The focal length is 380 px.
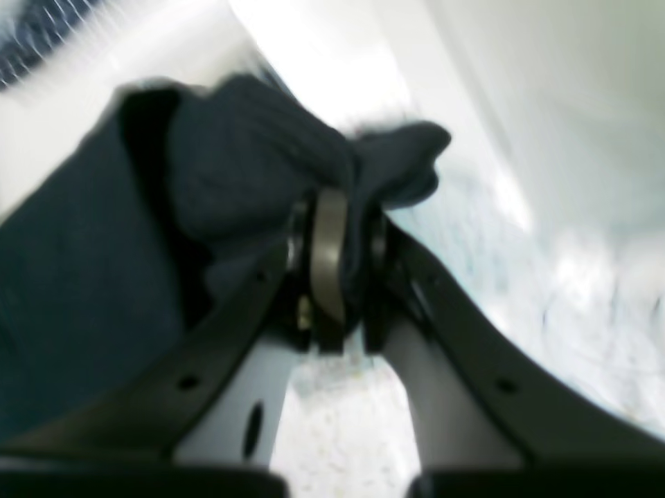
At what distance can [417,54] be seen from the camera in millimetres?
436

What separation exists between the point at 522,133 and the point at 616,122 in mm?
85

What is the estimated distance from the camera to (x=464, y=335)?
0.066 meters

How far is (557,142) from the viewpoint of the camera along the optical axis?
0.379 metres

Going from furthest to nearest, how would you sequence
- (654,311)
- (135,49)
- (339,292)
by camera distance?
(135,49), (654,311), (339,292)

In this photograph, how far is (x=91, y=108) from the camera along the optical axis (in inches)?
23.82

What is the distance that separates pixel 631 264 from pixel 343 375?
12.36 inches

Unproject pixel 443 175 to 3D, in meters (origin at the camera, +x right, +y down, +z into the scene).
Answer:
(0.123, -0.082, 0.416)

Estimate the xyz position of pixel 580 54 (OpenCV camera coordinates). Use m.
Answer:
(0.254, -0.199, 0.377)

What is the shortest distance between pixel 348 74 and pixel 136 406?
475 millimetres

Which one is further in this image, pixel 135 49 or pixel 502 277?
pixel 135 49

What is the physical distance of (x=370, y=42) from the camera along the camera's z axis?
0.455 m

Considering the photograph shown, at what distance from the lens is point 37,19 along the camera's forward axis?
66.1 centimetres

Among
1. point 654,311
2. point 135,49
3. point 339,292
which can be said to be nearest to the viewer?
point 339,292

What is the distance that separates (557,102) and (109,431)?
18.00 inches

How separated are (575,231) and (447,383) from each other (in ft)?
1.250

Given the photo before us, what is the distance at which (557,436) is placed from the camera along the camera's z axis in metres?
0.048

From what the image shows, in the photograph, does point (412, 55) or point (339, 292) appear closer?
point (339, 292)

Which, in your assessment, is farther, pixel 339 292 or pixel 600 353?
pixel 600 353

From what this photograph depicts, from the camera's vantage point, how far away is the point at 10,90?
2.215ft

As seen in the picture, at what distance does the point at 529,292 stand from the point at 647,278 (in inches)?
4.08

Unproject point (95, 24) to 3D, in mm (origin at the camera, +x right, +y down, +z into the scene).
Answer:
(-377, -358, 614)

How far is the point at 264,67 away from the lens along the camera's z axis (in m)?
0.503
